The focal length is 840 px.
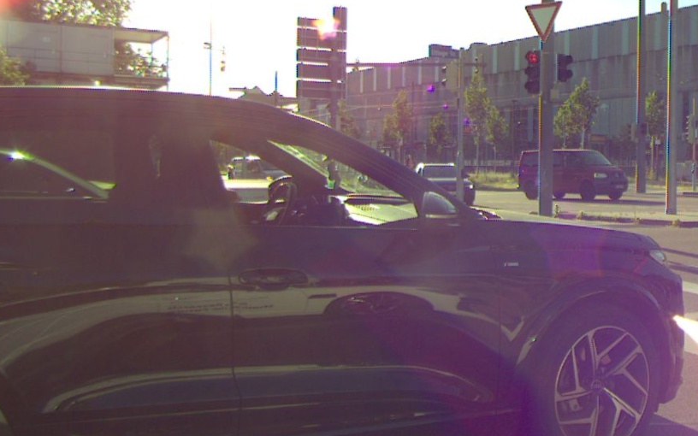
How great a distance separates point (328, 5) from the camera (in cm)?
3341

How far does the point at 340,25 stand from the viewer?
1315 inches

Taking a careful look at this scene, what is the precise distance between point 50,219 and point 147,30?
51270 millimetres

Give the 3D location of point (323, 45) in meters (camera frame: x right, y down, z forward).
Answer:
(-0.92, -6.48, 33.27)

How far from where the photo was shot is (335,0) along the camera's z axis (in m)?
33.4

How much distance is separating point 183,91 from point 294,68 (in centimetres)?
3012

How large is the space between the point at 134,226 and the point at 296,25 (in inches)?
1210

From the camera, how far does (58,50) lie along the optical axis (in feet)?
156

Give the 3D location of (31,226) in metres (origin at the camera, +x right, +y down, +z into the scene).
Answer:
(-1.06, 0.02, 3.13)

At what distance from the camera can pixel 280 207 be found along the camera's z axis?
4928 millimetres

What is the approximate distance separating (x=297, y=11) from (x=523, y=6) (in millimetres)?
18364

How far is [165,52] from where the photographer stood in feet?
160

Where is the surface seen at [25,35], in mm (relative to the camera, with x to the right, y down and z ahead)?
(-16496, -9274, 47055)

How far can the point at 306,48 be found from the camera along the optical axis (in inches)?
1309

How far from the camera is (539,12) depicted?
51.3 feet

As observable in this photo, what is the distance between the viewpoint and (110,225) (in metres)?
3.13
